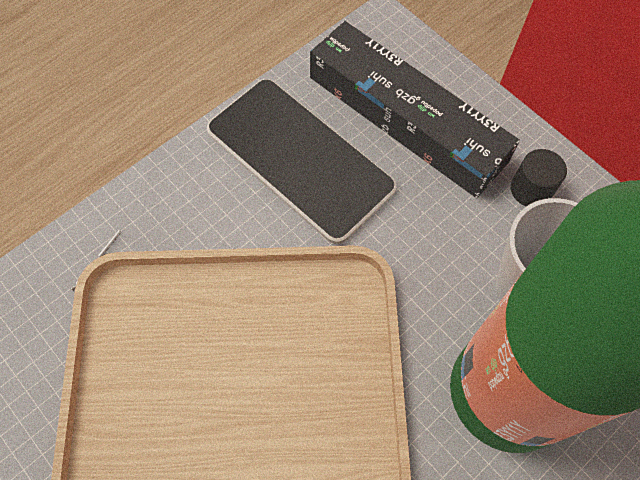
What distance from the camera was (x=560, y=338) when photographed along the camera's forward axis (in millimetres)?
282

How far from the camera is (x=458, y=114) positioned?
21.19 inches

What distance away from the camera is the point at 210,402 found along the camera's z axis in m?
0.476

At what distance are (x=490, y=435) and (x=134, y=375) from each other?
0.254 m

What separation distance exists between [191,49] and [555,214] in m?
1.321

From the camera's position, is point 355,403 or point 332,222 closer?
point 355,403

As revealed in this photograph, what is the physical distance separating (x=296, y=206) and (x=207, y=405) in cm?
16.9

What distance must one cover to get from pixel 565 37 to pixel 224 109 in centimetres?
63.4

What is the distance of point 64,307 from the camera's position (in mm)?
508

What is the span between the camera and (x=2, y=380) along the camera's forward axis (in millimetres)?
485

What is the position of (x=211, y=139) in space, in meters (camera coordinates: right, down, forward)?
(-0.093, -0.086, 0.571)

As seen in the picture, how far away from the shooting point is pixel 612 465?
463 mm

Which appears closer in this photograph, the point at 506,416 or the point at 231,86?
the point at 506,416

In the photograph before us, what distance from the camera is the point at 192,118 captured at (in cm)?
153.4

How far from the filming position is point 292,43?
64.00 inches

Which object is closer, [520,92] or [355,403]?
[355,403]

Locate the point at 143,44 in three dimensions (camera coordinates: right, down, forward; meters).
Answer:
(-0.431, -0.477, 1.621)
